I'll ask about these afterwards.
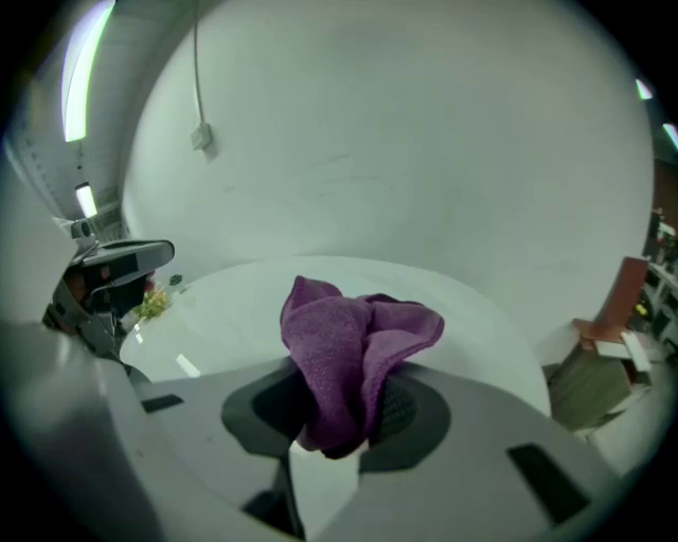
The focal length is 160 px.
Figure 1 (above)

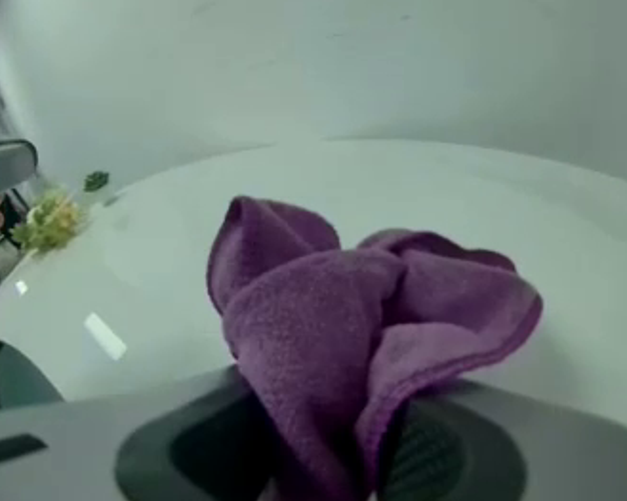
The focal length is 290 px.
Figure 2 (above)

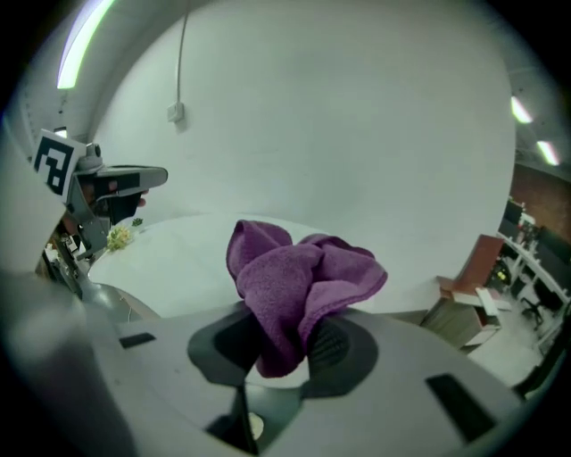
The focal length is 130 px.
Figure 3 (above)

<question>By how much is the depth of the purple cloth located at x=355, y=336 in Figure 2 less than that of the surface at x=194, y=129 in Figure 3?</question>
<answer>40.3 cm</answer>
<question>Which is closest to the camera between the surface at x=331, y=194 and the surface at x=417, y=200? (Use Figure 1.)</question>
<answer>the surface at x=417, y=200</answer>
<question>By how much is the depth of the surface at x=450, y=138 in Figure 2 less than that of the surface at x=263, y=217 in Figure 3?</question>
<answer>19.0 cm</answer>
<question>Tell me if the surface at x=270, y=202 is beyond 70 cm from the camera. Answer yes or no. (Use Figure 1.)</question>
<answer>no</answer>
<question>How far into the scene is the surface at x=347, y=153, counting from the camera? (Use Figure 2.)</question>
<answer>43.8 cm</answer>
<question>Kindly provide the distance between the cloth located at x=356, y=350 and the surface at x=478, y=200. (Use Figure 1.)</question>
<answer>45.8 cm</answer>
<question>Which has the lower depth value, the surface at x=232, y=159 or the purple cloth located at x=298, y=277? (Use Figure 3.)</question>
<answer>the purple cloth located at x=298, y=277</answer>
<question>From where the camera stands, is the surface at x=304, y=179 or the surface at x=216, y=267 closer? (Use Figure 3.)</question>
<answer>the surface at x=216, y=267</answer>
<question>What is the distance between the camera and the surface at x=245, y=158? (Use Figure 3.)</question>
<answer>51.7 cm</answer>
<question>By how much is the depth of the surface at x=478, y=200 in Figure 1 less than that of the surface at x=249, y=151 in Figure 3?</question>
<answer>19.5 cm</answer>
